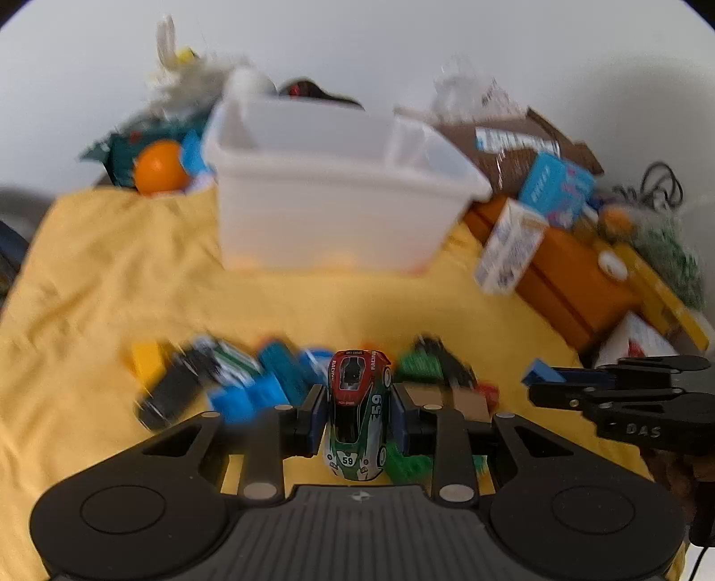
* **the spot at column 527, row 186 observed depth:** 0.426 metres
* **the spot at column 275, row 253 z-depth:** 0.307 metres
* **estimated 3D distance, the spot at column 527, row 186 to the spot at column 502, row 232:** 0.136 metres
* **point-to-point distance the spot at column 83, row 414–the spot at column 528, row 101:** 1.030 metres
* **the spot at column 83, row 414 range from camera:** 0.159 metres
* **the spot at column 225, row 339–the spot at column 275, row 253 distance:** 0.103 metres
